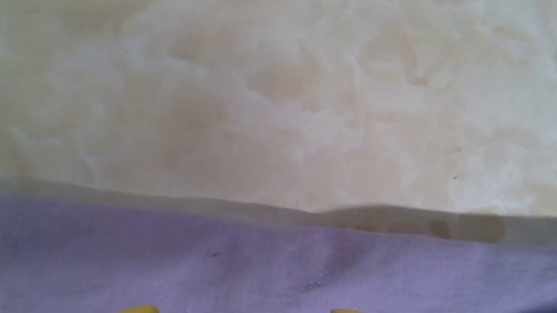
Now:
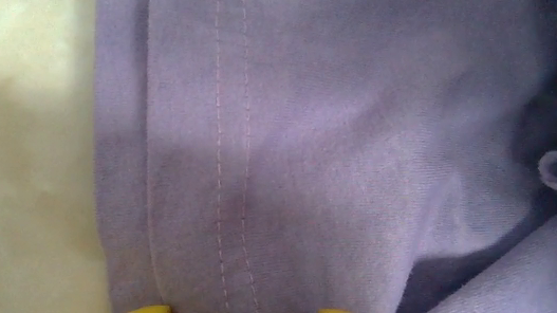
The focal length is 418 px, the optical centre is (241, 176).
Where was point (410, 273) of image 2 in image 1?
out of view
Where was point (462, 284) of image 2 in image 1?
out of view
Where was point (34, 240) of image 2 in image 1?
out of view
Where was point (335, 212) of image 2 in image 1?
out of view
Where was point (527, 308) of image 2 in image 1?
out of view
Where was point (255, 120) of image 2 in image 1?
out of view
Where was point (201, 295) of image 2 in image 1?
out of view
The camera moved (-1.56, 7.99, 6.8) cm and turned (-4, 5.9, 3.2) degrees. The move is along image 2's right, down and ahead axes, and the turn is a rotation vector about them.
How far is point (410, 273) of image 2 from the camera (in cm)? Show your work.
In image 1: out of view, so can't triangulate
Depth ≈ 10.2 cm
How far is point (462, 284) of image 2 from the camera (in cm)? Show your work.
In image 1: out of view, so can't triangulate
Depth ≈ 10.6 cm
